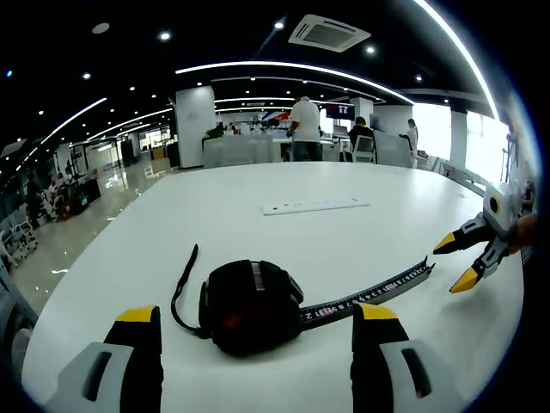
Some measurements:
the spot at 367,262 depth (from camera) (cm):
24
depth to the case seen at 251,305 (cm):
11
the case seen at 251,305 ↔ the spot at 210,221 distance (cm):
29
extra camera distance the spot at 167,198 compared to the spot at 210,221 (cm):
16
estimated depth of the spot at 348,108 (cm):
413
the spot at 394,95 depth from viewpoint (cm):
382
